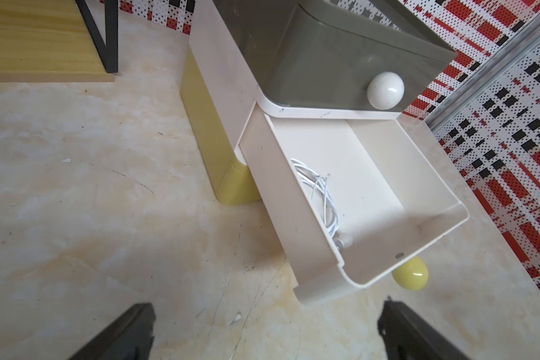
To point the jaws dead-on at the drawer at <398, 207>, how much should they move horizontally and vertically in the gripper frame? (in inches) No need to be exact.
6 right, then 3 down
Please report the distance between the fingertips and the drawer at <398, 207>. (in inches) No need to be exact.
10
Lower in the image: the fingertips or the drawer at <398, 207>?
the fingertips
